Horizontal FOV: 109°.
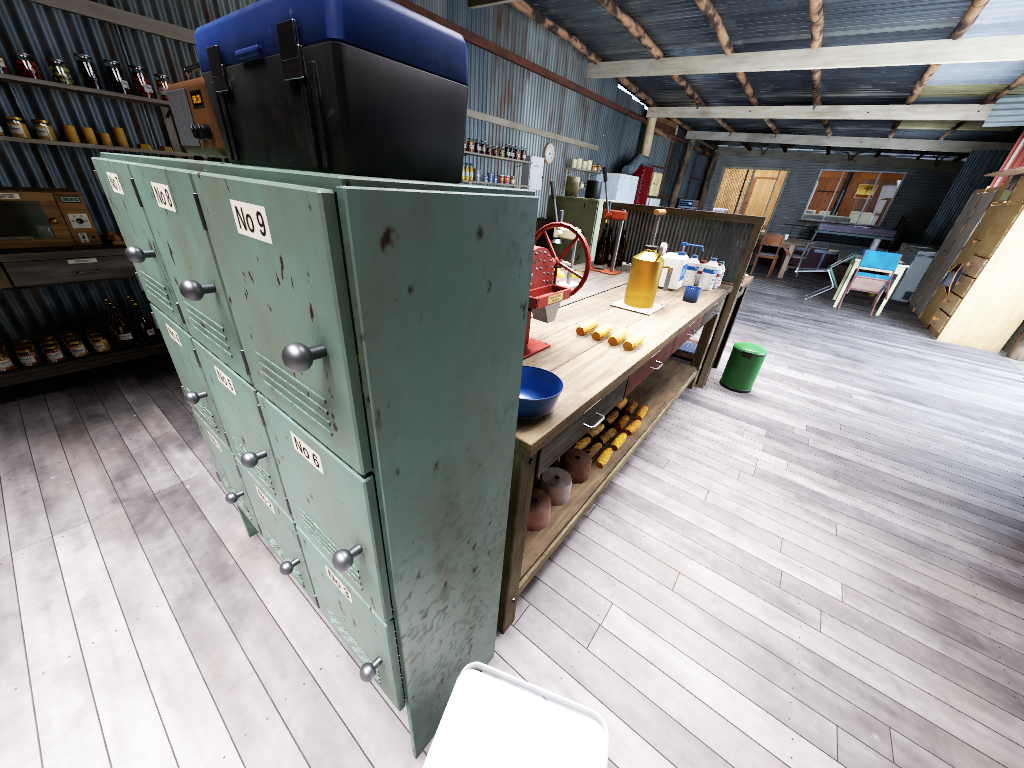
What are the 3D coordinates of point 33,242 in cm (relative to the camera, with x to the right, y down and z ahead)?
(-278.0, -82.2, 213.5)

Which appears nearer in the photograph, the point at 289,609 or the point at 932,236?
the point at 289,609

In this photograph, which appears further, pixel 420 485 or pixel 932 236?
pixel 932 236

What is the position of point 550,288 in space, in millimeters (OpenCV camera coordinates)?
(136, -337, 1296)

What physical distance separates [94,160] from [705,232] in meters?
3.117

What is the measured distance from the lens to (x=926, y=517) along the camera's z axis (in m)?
1.961

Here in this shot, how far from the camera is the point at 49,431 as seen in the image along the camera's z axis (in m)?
2.040

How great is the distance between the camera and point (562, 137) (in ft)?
20.583

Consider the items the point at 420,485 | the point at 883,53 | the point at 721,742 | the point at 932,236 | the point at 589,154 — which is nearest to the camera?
the point at 420,485

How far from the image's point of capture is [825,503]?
1998 millimetres

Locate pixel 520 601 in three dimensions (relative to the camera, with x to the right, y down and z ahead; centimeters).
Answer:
(3.2, 83.0, 140.2)

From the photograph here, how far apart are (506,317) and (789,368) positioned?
4.093 m

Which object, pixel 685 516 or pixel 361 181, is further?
pixel 685 516

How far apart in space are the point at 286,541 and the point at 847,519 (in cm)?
253.5

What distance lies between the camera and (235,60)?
1.664 ft

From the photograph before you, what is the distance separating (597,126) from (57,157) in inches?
293.56

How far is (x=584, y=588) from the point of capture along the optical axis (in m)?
1.468

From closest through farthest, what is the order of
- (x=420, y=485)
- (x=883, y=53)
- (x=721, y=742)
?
(x=420, y=485) < (x=721, y=742) < (x=883, y=53)

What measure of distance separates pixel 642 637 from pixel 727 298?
2.468 m

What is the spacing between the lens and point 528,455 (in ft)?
2.890

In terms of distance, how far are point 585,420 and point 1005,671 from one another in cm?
178.1

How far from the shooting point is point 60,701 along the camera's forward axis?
1051 mm

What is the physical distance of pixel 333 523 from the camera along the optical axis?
26.24 inches
